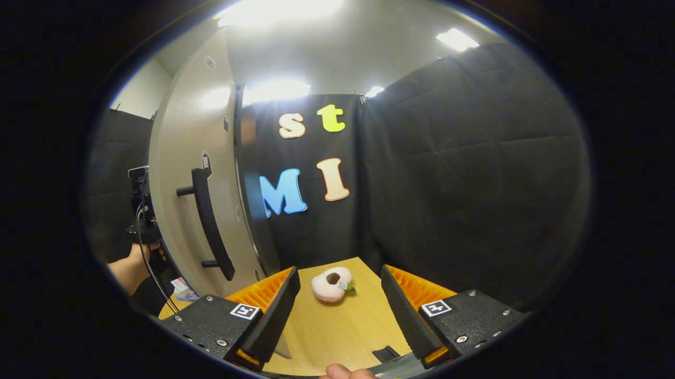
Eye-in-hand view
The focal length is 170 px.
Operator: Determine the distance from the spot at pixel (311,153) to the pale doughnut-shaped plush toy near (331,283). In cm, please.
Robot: The distance separating the spot at pixel (311,153) and the pale doughnut-shaped plush toy near (331,283) is roughly 89.8 cm.
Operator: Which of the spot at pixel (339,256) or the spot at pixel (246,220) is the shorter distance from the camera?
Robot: Of the two, the spot at pixel (339,256) and the spot at pixel (246,220), the one nearest the camera is the spot at pixel (246,220).
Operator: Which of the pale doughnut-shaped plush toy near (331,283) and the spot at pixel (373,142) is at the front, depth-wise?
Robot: In this photo, of the pale doughnut-shaped plush toy near (331,283) and the spot at pixel (373,142), the one closer to the camera is the pale doughnut-shaped plush toy near (331,283).
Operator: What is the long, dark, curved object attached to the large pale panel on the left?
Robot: It is a black handle.
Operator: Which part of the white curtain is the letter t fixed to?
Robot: The curtain behind the t is black, not white.
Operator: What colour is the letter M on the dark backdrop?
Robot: Blue.
